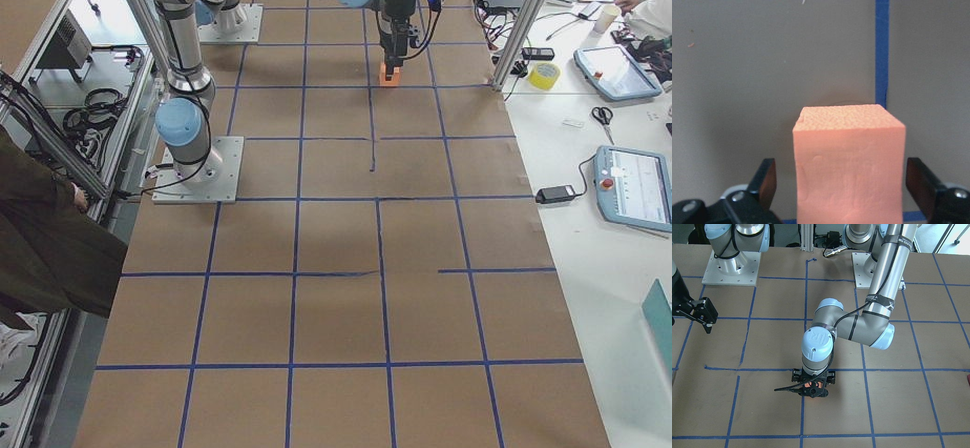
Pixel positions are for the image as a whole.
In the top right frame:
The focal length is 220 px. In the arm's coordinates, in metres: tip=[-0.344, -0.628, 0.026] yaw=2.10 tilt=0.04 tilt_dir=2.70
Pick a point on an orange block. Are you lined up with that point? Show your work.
Orange block: at (848, 163)
Where the gripper would land: (840, 164)
Offset right in the picture ~ 0.002 m
Offset up in the picture ~ 0.017 m
Picture right, in the arm's axes = (cos(yaw), sin(yaw)) = (cos(2.10), sin(2.10)) = (-0.505, 0.863)
Picture up, in the arm's axes = (-sin(yaw), cos(yaw)) = (-0.863, -0.505)
Move = offset right * picture right + offset up * picture up = 0.002 * (-0.505, 0.863) + 0.017 * (-0.863, -0.505) = (-0.016, -0.007) m
Goal = tip + move = (-0.344, -0.628) + (-0.016, -0.007) = (-0.360, -0.635) m
Length of the move = sqrt((-0.016)**2 + (-0.007)**2) = 0.017 m
Lined up (within 0.02 m)? 0.017 < 0.02, so yes
